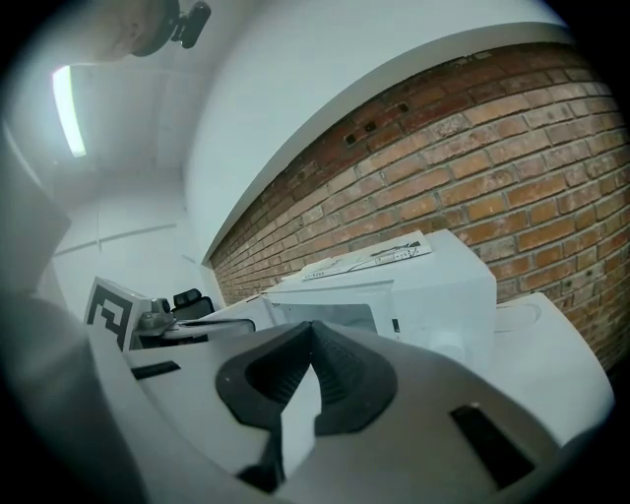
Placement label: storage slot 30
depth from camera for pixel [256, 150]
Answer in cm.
around 51.4 centimeters
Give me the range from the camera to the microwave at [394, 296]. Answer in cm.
around 13.8 centimeters
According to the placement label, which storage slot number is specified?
Slot 30
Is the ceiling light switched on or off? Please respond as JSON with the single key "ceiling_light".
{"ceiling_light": "on"}
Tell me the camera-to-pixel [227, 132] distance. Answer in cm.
around 63.5 centimeters
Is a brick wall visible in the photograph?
Yes, a brick wall is visible.
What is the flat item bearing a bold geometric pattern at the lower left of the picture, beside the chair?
A black-and-white square marker
